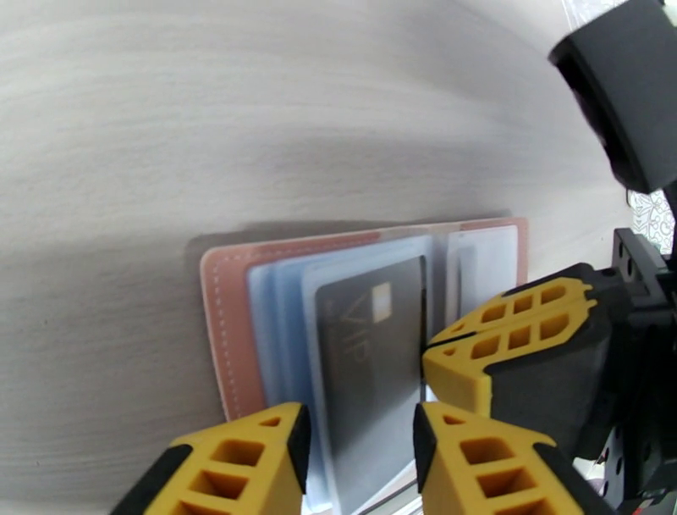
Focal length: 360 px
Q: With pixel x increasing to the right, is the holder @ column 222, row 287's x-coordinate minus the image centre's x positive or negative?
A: negative
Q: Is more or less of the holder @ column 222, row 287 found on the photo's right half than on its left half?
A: less
